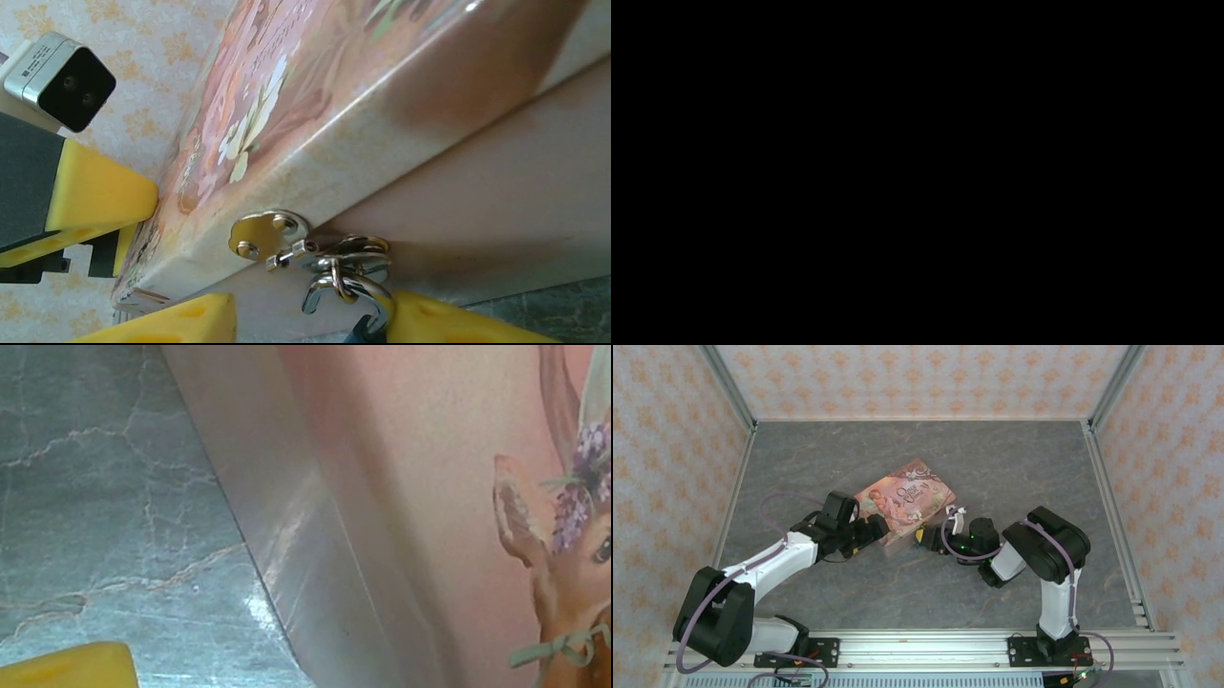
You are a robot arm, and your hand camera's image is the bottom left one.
left or right from the jaws to the tin at [507, 391]: right
vertical error from the tool axis to the tin at [507, 391], wrist view (inches): up by 1.9
